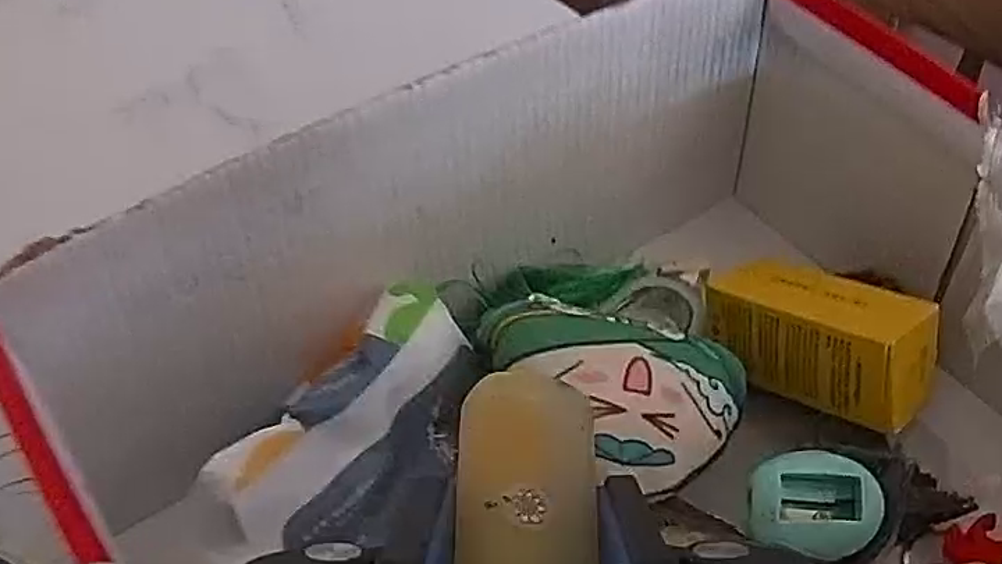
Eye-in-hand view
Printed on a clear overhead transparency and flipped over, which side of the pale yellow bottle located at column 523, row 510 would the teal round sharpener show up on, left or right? left
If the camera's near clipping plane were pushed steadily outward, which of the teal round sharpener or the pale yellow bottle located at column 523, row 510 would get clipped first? the pale yellow bottle
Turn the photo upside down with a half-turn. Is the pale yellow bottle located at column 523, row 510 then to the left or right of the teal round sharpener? right
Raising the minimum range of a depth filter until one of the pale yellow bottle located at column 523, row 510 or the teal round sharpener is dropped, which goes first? the pale yellow bottle
